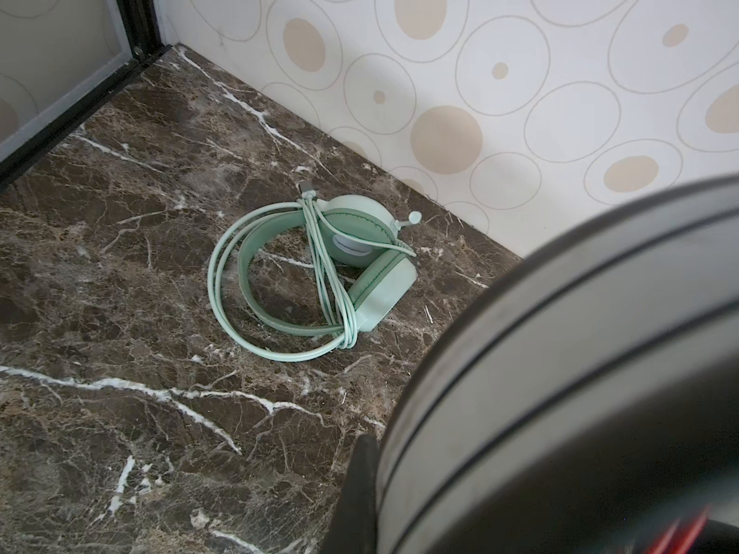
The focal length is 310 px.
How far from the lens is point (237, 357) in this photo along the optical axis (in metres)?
0.344

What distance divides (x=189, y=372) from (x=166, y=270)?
0.107 metres

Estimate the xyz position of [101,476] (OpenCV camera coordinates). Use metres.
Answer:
(-0.229, 0.160, 0.276)

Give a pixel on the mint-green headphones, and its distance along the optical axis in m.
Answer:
(362, 254), 0.374 m

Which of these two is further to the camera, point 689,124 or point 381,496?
point 689,124

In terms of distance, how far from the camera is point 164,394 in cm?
31.1

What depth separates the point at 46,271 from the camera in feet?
1.020

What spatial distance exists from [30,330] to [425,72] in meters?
0.480

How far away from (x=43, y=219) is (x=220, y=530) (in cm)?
33.1

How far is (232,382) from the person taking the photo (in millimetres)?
335

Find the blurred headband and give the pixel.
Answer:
(616, 359)

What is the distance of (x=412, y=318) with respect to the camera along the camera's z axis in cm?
44.1

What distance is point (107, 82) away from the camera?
440 millimetres

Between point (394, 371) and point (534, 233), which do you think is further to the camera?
point (534, 233)

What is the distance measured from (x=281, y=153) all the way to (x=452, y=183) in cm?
26.9

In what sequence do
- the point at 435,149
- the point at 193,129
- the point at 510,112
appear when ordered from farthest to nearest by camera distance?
the point at 435,149 → the point at 193,129 → the point at 510,112

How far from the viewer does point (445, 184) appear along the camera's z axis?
0.511 m

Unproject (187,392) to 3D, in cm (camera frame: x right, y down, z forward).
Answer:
(-18.1, 10.8, 31.8)

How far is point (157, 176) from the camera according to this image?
1.243ft
